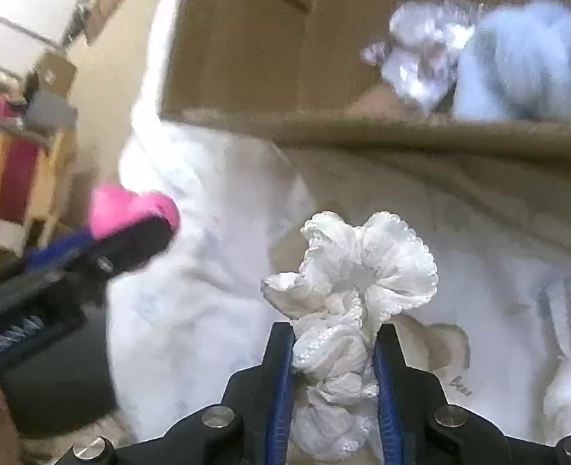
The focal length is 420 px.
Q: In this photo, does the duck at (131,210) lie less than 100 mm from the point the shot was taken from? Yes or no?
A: no
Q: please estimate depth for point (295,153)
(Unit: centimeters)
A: roughly 25.3 cm
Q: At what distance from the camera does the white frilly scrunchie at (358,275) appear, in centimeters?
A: roughly 12.8 cm
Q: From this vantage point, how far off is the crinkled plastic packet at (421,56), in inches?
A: roughly 7.8 in
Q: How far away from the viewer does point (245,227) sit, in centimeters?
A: roughly 26.4 cm
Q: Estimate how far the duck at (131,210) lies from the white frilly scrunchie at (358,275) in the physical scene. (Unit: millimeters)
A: roughly 114 mm
